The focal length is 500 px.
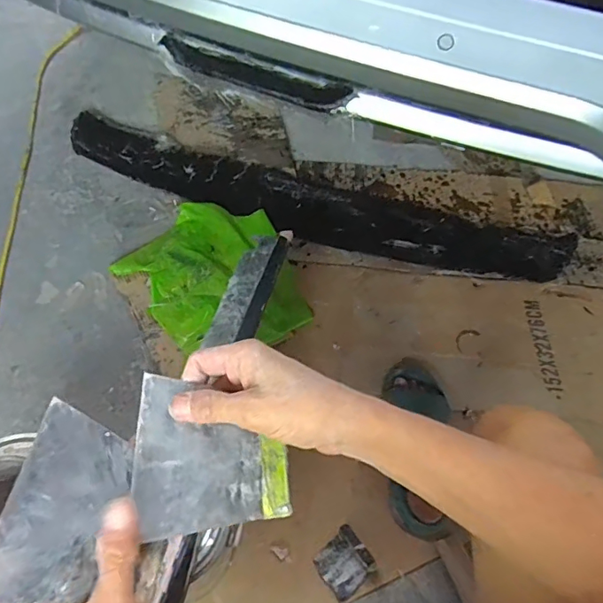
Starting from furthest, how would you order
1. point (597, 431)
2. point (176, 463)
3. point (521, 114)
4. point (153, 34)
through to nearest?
point (597, 431)
point (153, 34)
point (521, 114)
point (176, 463)

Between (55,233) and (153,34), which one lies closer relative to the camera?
(153,34)

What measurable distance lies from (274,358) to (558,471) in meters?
0.198

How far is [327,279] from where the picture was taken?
1.061m

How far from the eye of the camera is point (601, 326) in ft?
3.361

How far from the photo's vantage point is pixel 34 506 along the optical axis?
0.881ft

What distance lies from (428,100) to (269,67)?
23.9 cm

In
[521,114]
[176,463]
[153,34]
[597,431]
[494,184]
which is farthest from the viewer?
[494,184]

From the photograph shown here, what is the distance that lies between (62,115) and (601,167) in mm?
1225

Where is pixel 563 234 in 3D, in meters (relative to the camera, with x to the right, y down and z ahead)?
(0.603, -0.155, 1.161)

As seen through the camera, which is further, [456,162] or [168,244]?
[456,162]

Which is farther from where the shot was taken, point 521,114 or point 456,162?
point 456,162

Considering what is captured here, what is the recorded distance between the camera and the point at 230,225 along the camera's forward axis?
42.05 inches

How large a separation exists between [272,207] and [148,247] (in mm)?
295

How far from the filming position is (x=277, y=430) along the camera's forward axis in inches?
12.44

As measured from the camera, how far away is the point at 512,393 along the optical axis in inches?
37.42

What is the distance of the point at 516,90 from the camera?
2.071ft

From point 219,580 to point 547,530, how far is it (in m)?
0.572

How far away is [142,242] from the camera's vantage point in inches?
43.16

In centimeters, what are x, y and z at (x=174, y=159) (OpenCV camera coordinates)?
(-30.3, -33.9, 118.1)

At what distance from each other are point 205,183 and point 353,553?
0.816 m

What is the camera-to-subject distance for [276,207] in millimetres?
1153

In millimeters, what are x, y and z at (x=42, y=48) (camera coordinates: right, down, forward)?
(-761, -745, 1435)
